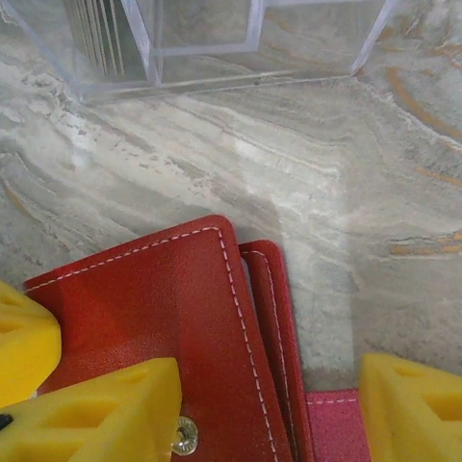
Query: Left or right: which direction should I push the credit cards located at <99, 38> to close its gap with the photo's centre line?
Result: right
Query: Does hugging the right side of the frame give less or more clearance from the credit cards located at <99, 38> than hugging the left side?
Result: more
